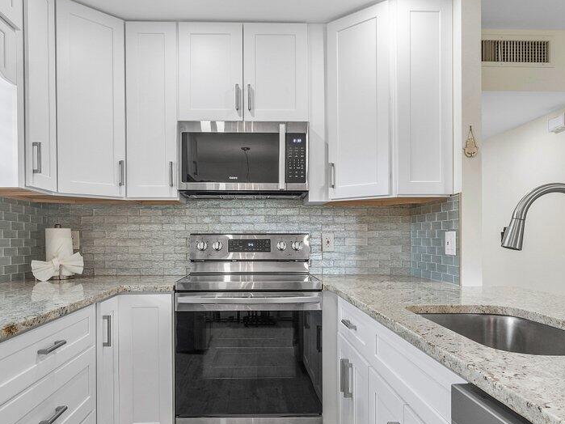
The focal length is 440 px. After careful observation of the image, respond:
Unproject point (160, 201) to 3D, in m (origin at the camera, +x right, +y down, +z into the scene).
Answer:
(-0.73, -0.06, 2.61)

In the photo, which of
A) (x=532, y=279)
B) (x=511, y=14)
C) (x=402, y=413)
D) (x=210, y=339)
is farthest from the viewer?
(x=532, y=279)

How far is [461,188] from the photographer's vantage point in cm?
223

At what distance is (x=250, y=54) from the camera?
8.48 ft

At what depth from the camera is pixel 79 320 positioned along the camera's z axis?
1.75m

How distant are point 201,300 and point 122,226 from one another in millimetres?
916

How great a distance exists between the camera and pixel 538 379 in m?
0.74

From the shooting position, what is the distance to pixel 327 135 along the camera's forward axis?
257 centimetres

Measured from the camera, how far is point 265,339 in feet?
7.21

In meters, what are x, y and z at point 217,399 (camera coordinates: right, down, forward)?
(-0.34, 0.97, 2.19)

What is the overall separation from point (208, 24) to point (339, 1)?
2.44 ft

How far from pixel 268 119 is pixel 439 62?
3.08 ft

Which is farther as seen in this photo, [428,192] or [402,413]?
[428,192]

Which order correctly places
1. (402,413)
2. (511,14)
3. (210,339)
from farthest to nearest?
1. (511,14)
2. (210,339)
3. (402,413)

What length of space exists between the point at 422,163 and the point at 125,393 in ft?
6.34

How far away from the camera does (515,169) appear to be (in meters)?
4.44

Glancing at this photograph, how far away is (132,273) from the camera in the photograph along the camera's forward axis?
2.75 m

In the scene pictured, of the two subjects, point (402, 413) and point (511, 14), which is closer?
point (402, 413)

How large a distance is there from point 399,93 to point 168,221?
5.11ft

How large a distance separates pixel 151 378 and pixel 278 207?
1.26 meters

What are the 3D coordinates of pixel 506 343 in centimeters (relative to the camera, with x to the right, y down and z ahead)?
(78, 47, 154)

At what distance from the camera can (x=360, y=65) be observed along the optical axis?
247 centimetres
